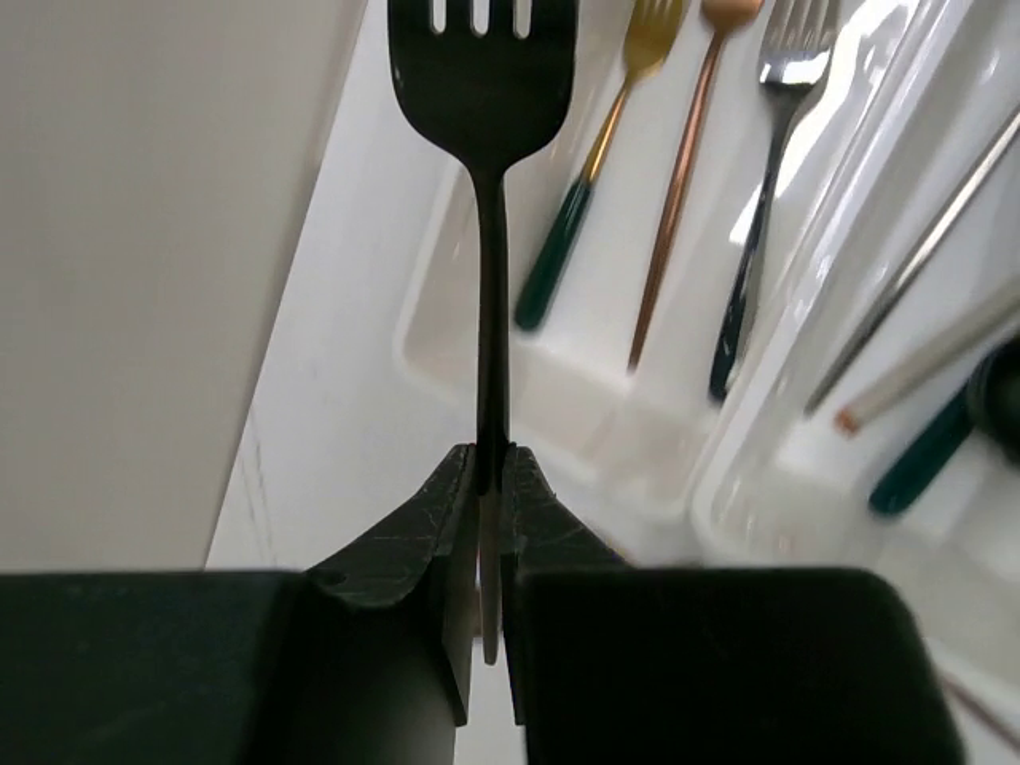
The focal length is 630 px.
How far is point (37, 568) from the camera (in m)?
0.373
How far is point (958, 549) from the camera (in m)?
0.259
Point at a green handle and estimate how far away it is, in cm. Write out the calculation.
Pixel: (550, 263)
Edge pixels: (523, 328), (583, 179)
Size in the image = √((583 − 523)² + (328 − 179)²) = 161 px
Real size ≈ 8.1 cm
Distance from the camera = focal length × real size ÷ size in the image = 630 × 8.1 ÷ 161 = 31.7 cm
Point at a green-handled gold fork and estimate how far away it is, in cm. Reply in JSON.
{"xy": [654, 27], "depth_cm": 28.6}
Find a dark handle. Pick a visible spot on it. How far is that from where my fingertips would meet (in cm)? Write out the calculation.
Where the fingertips would meet: at (490, 459), depth ≈ 14.9 cm
Dark handle: at (741, 306), depth ≈ 28.4 cm
Ahead = object depth − fingertip depth = 28.4 − 14.9 = 13.5 cm
Right of the fingertips ≈ 10.9 cm
Down from the fingertips ≈ -5.5 cm
Straight-line distance = √(ahead² + right² + down²) = √(13.5² + 10.9² + (-5.5)²) = 18.2 cm
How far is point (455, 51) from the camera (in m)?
0.098
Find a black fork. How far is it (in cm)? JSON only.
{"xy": [486, 96], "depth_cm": 10.1}
